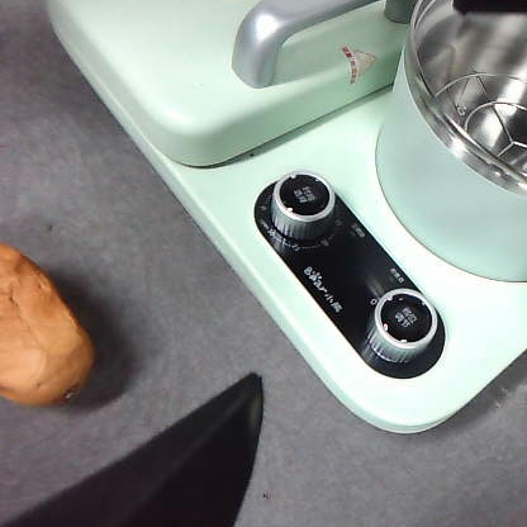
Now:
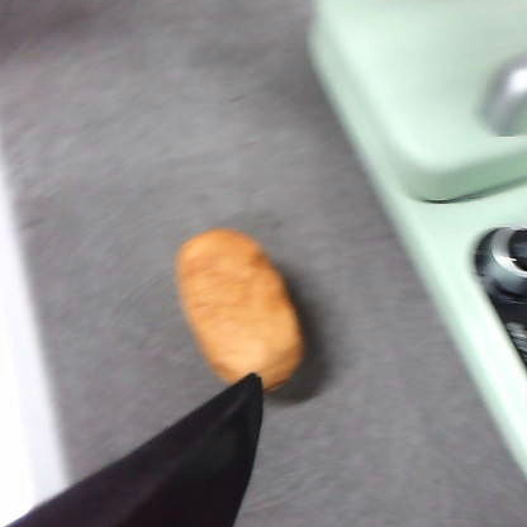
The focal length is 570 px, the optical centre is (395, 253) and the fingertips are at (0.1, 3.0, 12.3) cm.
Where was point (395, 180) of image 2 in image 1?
[162, 151]
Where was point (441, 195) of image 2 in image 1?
[213, 159]
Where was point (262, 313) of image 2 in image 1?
[34, 320]
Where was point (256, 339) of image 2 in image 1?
[32, 349]
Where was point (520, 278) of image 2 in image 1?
[306, 223]
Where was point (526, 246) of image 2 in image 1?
[308, 191]
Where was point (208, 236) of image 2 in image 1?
out of view
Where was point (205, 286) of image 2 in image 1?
out of view
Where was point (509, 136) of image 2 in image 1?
[270, 86]
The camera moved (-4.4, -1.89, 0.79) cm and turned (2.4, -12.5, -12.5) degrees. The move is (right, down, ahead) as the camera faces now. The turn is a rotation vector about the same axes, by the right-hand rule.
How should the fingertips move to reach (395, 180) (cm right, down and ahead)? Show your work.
Match in image 1: (162, 151)
Lens distortion: small
Corrected for the turn = (162, 151) rotated by (-2.4, 12.5, 12.5) degrees = (320, 149)
Shift in x = 320 − 395 = -75 px
Pixels from centre = 320 − 395 = -75 px
Depth = (focal length × move right − pixels from centre × move ahead) ÷ shift = (570 × (-4.4) − (-75) × 0.79) ÷ (-75) = (-2508 − (-59.25)) ÷ (-75) = -2448.75 ÷ (-75) = 32.6 cm
Right of the camera = (x − centre x) × depth ÷ focal length = (395 − 395) × 32.6 ÷ 570 = 0.0 cm
Down from the camera = (y − centre y) × depth ÷ focal length = (180 − 253) × 32.6 ÷ 570 = -4.2 cm
Offset = (right, down, depth) − fingertips = (0.0, -4.2, 32.6) − (0.1, 3.0, 12.3) = (-0.1, -7.2, 20.3) cm
Between the fingers? no
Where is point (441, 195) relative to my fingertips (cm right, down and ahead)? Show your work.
Match in image 1: (213, 159)
Lens distortion: small
Corrected for the turn = (213, 159) rotated by (-2.4, 12.5, 12.5) degrees = (363, 164)
Shift in x = 363 − 441 = -78 px
Pixels from centre = 363 − 395 = -32 px
Depth = (focal length × move right − pixels from centre × move ahead) ÷ shift = (570 × (-4.4) − (-32) × 0.79) ÷ (-78) = (-2508 − (-25.28)) ÷ (-78) = -2482.72 ÷ (-78) = 31.8 cm
Right of the camera = (x − centre x) × depth ÷ focal length = (441 − 395) × 31.8 ÷ 570 = 2.6 cm
Down from the camera = (y − centre y) × depth ÷ focal length = (195 − 253) × 31.8 ÷ 570 = -3.2 cm
Offset = (right, down, depth) − fingertips = (2.6, -3.2, 31.8) − (0.1, 3.0, 12.3) = (2.5, -6.2, 19.5) cm
Between the fingers? no
